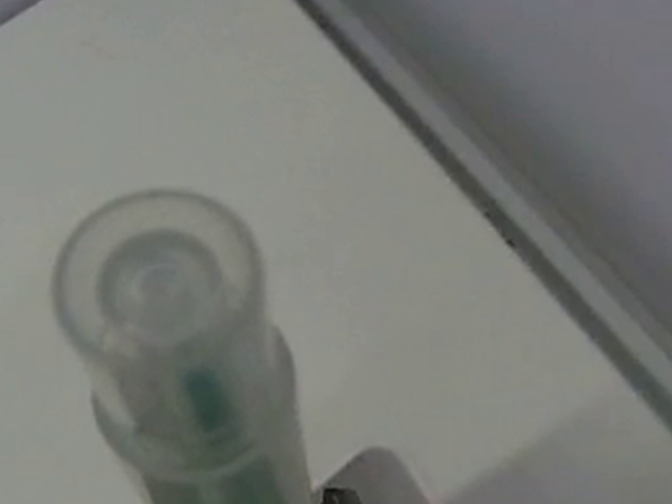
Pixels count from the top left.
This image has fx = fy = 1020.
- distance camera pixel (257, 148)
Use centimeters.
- 43.8 centimetres.
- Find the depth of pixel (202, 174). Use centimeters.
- 43.5 centimetres.
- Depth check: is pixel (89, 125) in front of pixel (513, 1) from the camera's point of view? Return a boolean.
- False
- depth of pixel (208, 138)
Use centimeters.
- 44.3 centimetres.
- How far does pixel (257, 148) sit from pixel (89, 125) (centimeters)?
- 7.8 centimetres.
